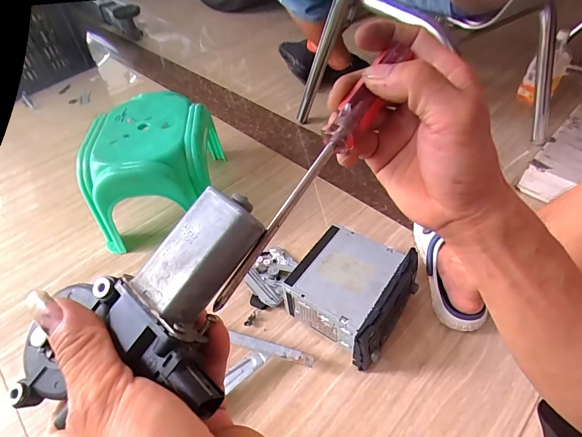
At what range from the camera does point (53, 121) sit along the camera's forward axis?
1132mm

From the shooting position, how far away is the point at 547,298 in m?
0.242

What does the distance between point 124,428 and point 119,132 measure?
2.415 ft

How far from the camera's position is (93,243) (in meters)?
0.827

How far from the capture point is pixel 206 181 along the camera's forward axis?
0.746 m

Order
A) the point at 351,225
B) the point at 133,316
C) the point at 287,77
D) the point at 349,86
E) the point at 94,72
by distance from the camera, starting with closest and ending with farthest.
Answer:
the point at 133,316 < the point at 349,86 < the point at 351,225 < the point at 287,77 < the point at 94,72

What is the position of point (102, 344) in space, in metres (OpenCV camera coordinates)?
(-0.085, 0.057, 0.160)

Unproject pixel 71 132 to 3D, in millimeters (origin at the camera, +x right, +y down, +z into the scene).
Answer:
(-677, -265, 1088)

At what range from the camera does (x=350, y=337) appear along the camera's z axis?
593 millimetres

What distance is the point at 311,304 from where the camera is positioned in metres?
0.604

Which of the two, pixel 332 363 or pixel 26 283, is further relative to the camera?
pixel 26 283

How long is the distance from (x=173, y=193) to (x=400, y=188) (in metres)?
0.554

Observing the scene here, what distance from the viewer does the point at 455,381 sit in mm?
609

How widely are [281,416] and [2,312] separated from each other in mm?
603

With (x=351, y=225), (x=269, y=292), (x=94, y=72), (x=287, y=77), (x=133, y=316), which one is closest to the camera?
(x=133, y=316)

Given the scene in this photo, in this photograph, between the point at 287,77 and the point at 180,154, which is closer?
the point at 180,154

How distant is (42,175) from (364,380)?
3.185ft

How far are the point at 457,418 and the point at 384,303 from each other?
22.0 centimetres

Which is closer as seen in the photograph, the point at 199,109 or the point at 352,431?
the point at 352,431

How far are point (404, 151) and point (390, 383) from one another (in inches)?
19.73

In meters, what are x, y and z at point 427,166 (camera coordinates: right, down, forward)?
(0.084, -0.032, 0.216)

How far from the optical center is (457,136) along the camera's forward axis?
195 mm

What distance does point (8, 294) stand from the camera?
0.741m
